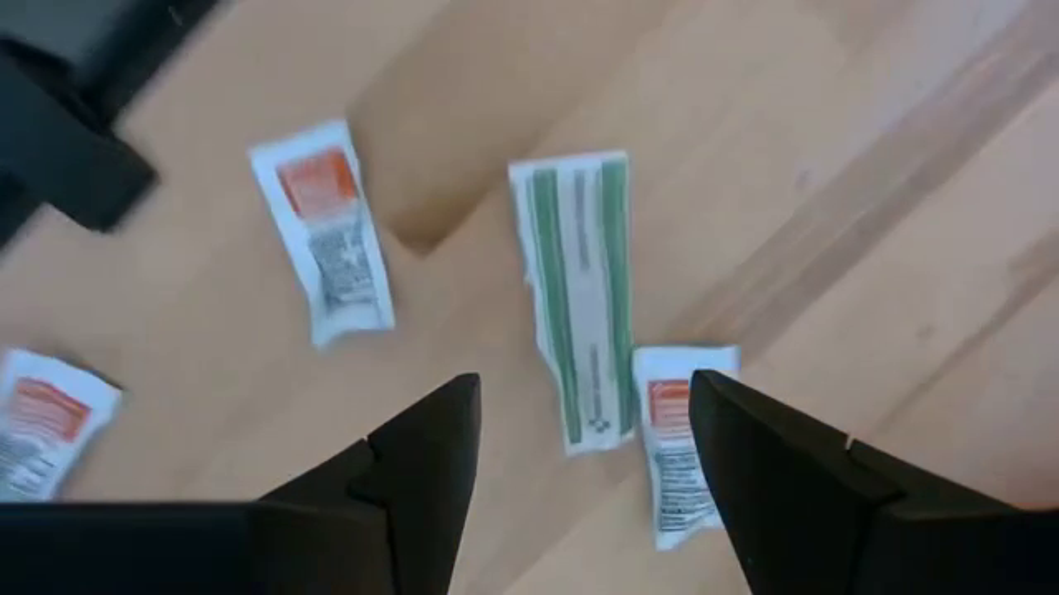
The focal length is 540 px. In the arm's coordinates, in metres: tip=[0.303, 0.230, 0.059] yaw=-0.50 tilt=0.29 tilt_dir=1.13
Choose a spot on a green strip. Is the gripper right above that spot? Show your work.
Green strip: pixel (578, 296)
Spot straight below the gripper: (569, 348)
Error right in the image ≈ 0.003 m
Error up in the image ≈ 0.015 m
Image right, in the arm's axes = (cos(yaw), sin(yaw)) = (cos(-0.50), sin(-0.50)) = (0.878, -0.479)
Image up, in the arm's axes = (-sin(yaw), cos(yaw)) = (0.479, 0.878)
Move = error right × image right + error up × image up = 0.003 × (0.878, -0.479) + 0.015 × (0.479, 0.878) = (0.010, 0.012) m
New position = tip + move = (0.303, 0.230) + (0.010, 0.012) = (0.313, 0.242) m
Distance to move = √(0.010² + 0.012²) = 0.016 m
Lined up (within 0.02 m)? 0.016 < 0.02, so yes
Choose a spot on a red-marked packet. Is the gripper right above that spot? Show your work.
Red-marked packet: pixel (677, 433)
Spot straight below the gripper: (569, 348)
Error right in the image ≈ 0.035 m
Error up in the image ≈ -0.028 m
Image right, in the arm's axes = (cos(yaw), sin(yaw)) = (cos(-0.50), sin(-0.50)) = (0.878, -0.479)
Image up, in the arm's axes = (-sin(yaw), cos(yaw)) = (0.479, 0.878)
Move = error right × image right + error up × image up = 0.035 × (0.878, -0.479) + (-0.028) × (0.479, 0.878) = (0.017, -0.041) m
New position = tip + move = (0.303, 0.230) + (0.017, -0.041) = (0.320, 0.189) m
Distance to move = √(0.017² + (-0.041)²) = 0.044 m
Lined up (within 0.02 m)? 0.044 ≥ 0.02, so no
